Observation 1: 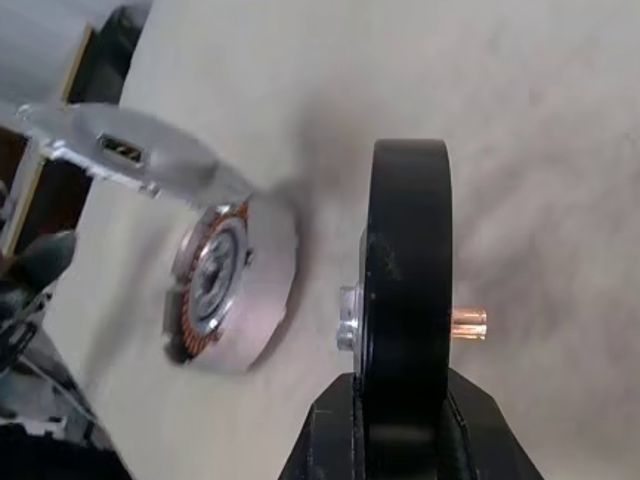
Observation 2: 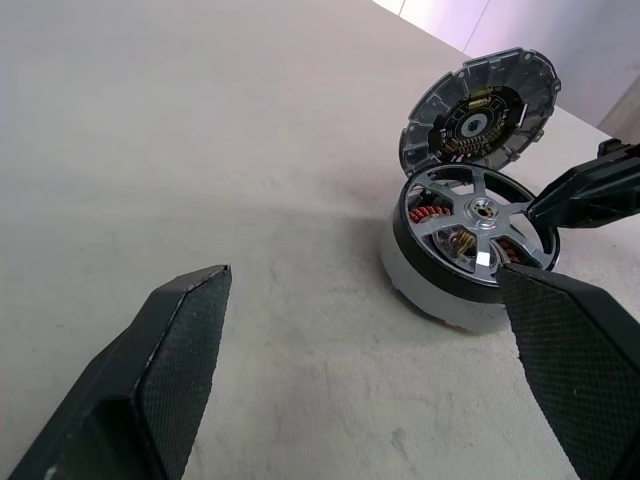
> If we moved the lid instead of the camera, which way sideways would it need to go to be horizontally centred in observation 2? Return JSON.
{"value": "left"}
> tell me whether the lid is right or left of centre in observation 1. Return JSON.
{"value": "left"}
